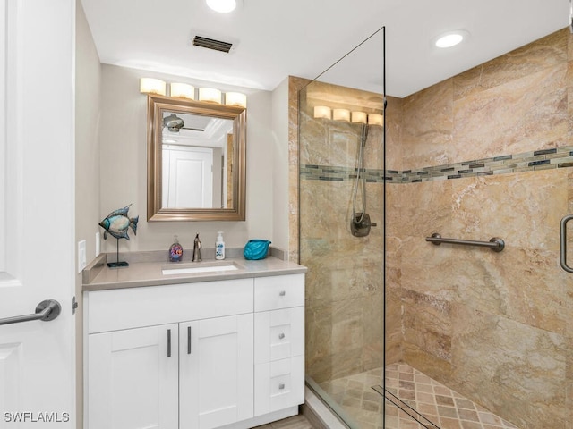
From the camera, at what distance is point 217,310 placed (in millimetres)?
1758

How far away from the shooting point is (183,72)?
222 centimetres

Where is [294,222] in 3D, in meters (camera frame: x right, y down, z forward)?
(0.05, 0.06, 2.28)

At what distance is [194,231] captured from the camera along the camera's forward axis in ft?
7.66

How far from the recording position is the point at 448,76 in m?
2.32

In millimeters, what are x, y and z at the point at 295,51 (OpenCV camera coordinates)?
(52, -993, 1948)

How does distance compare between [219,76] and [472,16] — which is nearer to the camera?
[472,16]

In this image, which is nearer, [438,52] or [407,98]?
[438,52]

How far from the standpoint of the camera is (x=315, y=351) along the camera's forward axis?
212 centimetres

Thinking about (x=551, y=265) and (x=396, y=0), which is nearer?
(x=396, y=0)

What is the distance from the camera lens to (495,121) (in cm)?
205

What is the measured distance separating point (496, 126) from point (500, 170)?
11.2 inches

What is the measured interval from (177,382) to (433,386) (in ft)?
6.10

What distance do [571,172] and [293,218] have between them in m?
1.58

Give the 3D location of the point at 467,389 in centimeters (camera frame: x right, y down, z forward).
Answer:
(125, 121, 222)

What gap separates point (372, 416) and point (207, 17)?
220 cm

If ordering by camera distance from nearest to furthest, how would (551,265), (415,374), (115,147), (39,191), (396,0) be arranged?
(39,191) < (396,0) < (551,265) < (115,147) < (415,374)

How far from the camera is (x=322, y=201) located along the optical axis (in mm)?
2064

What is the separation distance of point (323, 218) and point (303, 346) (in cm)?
81

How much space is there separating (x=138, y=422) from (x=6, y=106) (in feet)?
4.94

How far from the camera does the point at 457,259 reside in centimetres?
233

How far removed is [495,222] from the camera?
206 centimetres

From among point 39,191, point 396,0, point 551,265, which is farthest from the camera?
point 551,265
